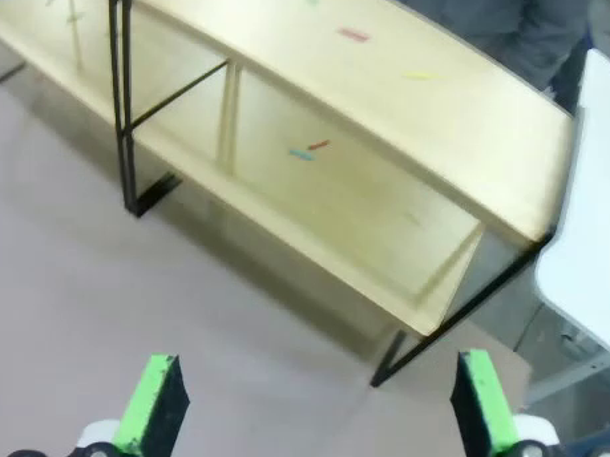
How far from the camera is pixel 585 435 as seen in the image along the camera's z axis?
5.069 ft

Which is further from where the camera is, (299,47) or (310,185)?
(310,185)

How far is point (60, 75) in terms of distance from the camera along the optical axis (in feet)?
1.798

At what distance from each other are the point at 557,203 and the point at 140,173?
0.568 m

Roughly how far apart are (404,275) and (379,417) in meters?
0.203

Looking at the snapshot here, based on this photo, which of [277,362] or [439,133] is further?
[277,362]

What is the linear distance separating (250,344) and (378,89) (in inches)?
14.21

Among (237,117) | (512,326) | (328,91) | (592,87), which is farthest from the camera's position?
(512,326)

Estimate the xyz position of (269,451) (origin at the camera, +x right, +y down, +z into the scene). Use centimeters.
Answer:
(-4.3, 26.0, 51.8)

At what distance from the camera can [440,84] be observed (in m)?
0.392

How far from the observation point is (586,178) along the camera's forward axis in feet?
3.133

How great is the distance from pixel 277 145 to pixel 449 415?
1.365 feet

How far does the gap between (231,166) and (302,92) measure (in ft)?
0.652

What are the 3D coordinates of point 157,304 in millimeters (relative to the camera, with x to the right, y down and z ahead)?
(-188, 97, 585)

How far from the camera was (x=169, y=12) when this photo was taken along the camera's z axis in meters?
0.362

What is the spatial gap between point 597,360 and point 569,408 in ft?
3.131

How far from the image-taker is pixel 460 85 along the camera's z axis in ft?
1.310

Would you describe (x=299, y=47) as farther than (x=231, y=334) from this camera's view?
No

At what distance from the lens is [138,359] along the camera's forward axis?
541 millimetres

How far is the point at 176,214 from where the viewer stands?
2.174ft

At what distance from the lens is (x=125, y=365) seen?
1.747ft

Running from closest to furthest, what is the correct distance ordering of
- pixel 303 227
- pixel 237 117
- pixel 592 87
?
1. pixel 303 227
2. pixel 237 117
3. pixel 592 87

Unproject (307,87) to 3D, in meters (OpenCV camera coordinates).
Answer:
(0.002, -0.105, 0.345)
